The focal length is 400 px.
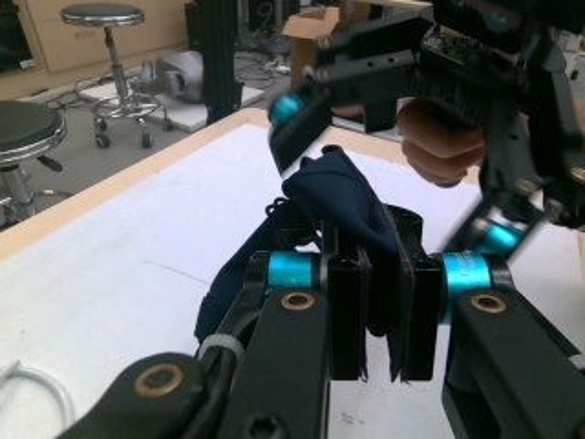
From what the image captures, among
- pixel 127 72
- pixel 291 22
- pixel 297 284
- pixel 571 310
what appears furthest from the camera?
pixel 127 72

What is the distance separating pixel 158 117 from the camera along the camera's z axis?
2204mm

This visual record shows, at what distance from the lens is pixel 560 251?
0.414m

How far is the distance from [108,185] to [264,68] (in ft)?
9.456

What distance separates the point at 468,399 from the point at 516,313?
0.022 metres

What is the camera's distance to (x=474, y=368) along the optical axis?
6.4cm

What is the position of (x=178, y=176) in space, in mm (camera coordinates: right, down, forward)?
(-144, -55, 520)

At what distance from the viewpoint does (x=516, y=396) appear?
0.050 m

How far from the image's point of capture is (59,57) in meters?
2.576

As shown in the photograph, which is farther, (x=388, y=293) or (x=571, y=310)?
(x=571, y=310)

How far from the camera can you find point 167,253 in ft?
1.319

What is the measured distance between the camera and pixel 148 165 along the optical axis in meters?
0.579

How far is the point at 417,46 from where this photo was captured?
0.632ft

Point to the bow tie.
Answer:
[339, 194]

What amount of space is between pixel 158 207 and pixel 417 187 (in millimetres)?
323

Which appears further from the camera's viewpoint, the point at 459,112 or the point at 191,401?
the point at 459,112

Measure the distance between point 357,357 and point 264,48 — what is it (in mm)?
3721

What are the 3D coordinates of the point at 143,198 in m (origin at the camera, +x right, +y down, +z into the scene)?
(-0.172, -0.025, 0.480)
